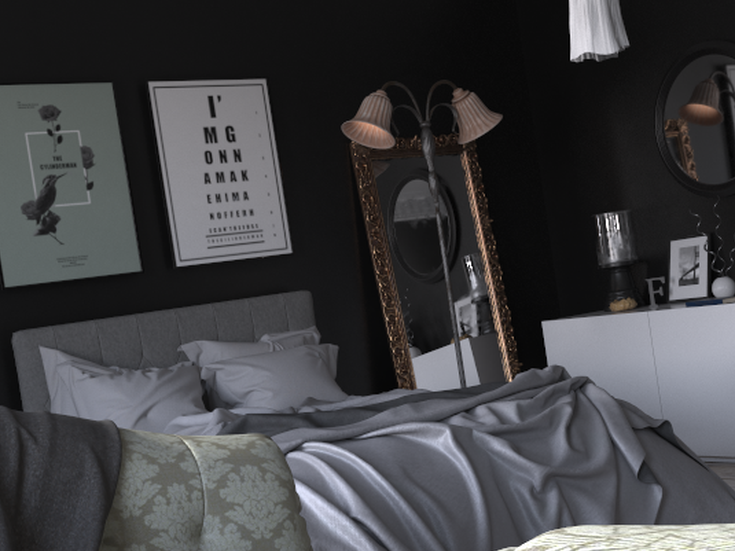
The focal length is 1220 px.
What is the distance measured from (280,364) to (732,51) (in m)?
3.16

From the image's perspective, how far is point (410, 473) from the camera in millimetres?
4461

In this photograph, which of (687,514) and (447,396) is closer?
(687,514)

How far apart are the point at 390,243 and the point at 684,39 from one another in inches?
86.0

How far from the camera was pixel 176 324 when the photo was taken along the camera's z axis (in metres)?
6.77

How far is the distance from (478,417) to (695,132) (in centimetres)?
317

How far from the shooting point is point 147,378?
616cm

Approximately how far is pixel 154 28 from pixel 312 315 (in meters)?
1.88

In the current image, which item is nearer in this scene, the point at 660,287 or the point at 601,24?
the point at 601,24

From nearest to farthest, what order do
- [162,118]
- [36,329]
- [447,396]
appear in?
[447,396], [36,329], [162,118]

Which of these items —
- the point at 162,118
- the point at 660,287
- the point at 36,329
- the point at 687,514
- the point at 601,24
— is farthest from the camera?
the point at 660,287

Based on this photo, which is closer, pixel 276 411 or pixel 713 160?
pixel 276 411

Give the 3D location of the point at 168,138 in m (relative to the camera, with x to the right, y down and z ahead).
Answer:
(-1.12, -0.77, 6.98)

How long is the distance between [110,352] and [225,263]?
917 mm

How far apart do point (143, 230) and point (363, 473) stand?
117 inches

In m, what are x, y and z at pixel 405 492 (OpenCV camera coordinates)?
(0.14, 0.79, 4.38)

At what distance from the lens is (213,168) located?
7.12 meters

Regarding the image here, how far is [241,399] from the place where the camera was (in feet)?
21.2

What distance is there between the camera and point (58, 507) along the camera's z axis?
231cm

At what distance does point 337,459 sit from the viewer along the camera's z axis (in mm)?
4467

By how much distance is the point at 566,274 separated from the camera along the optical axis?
27.7 feet

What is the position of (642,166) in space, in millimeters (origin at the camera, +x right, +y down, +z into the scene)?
(1757, -693, 7757)

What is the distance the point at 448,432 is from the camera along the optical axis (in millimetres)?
4619
